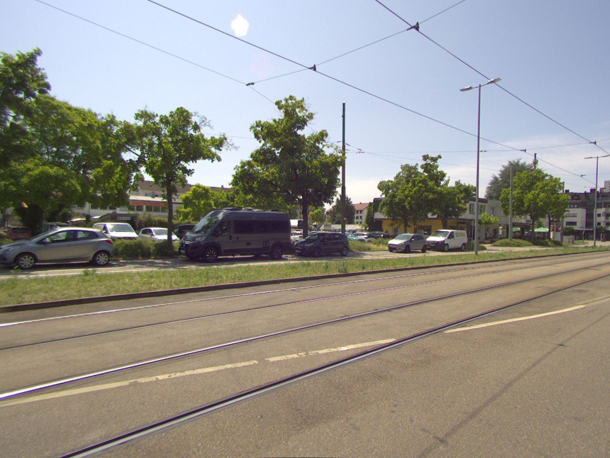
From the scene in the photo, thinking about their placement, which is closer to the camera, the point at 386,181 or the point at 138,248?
the point at 138,248

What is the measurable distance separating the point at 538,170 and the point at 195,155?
55830 mm

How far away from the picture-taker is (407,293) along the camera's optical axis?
30.2ft

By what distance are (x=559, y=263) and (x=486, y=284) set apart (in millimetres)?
11337

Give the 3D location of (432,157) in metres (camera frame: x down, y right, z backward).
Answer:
(-7.17, 13.29, -39.21)

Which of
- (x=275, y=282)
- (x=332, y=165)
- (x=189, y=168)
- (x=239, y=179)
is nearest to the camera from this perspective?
(x=275, y=282)

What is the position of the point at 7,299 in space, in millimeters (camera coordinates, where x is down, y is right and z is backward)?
(1205, -5314, -6641)

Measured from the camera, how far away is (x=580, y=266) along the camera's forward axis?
17448mm

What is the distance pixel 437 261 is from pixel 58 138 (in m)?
34.4

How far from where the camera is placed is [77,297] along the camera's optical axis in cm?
717

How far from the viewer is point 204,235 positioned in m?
17.7

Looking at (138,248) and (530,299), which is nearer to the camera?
(530,299)

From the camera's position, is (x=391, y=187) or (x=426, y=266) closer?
(x=426, y=266)

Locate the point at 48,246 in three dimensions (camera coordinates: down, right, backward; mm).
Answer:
(630, -9558, -13929)

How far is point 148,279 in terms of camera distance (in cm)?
886

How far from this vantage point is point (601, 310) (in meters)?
7.54

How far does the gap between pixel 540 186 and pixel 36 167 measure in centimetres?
5991

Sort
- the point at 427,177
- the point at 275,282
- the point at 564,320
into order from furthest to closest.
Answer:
the point at 427,177
the point at 275,282
the point at 564,320

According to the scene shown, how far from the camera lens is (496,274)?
1350 centimetres

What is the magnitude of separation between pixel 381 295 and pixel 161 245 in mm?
13969

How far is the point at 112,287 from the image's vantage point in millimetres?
7920

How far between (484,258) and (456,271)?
23.8 feet

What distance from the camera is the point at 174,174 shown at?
20.5 metres
